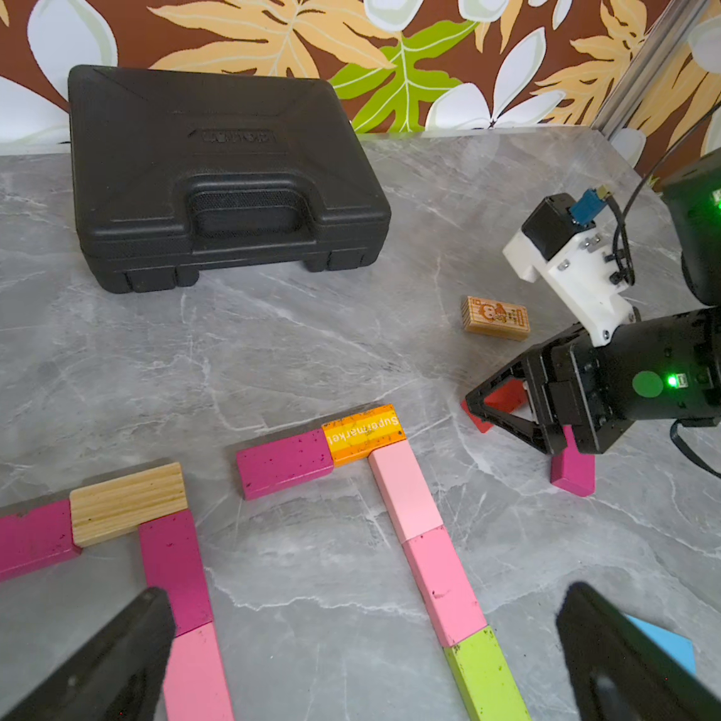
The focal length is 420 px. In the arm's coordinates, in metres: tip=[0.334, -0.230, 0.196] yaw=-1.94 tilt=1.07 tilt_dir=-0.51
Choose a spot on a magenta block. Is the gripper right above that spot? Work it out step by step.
Magenta block: pixel (283, 460)
Where the gripper would land: (287, 648)
Error right in the image ≈ -0.014 m
Error up in the image ≈ 0.098 m
Image right, in the arm's axes = (cos(yaw), sin(yaw)) = (cos(-1.94), sin(-1.94)) = (-0.361, -0.933)
Image up, in the arm's axes = (-sin(yaw), cos(yaw)) = (0.933, -0.361)
Move = error right * image right + error up * image up = -0.014 * (-0.361, -0.933) + 0.098 * (0.933, -0.361) = (0.096, -0.022) m
Target = tip + move = (0.334, -0.230) + (0.096, -0.022) = (0.430, -0.252) m
Distance to move = sqrt(0.096^2 + (-0.022)^2) = 0.098 m
Lined up (within 0.02 m)? 0.098 >= 0.02, so no
